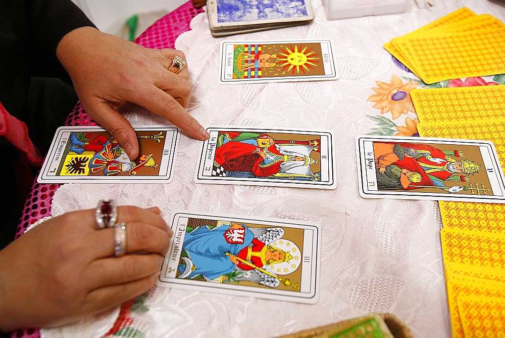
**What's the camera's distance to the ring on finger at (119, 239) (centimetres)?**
approx. 33.8 cm

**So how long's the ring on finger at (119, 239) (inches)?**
approx. 0.9 in

